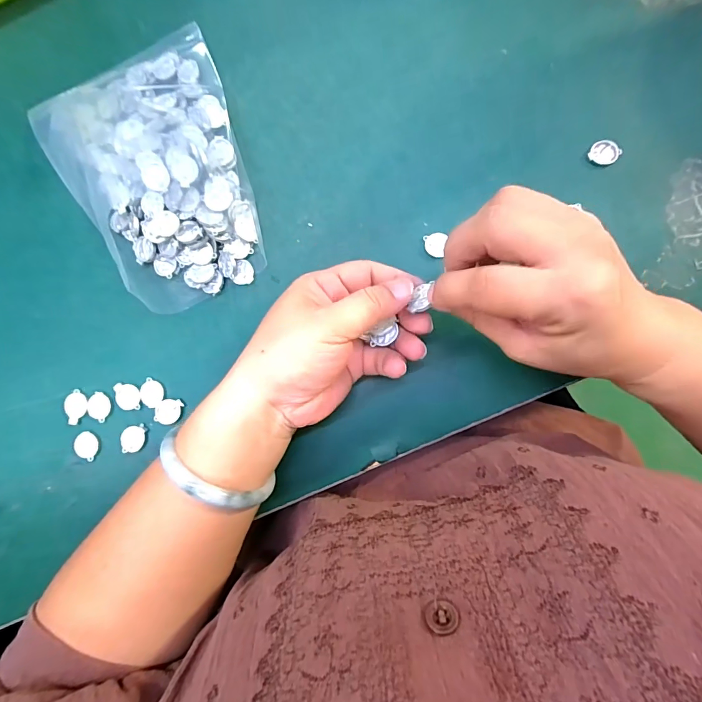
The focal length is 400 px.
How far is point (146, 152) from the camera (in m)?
0.263
